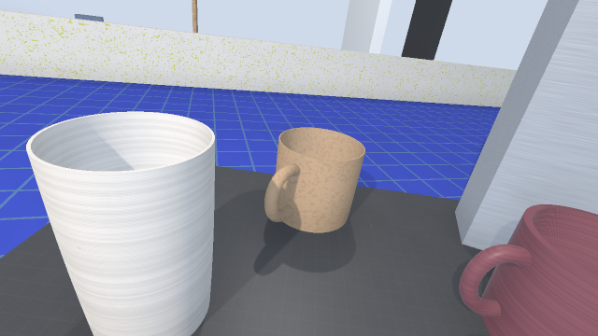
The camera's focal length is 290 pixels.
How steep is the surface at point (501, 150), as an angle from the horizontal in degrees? 89°
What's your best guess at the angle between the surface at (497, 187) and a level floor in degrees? 90°
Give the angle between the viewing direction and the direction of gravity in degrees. 64°
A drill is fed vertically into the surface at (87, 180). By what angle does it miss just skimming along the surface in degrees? 0°
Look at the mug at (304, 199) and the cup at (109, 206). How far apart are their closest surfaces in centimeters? 5.2 cm
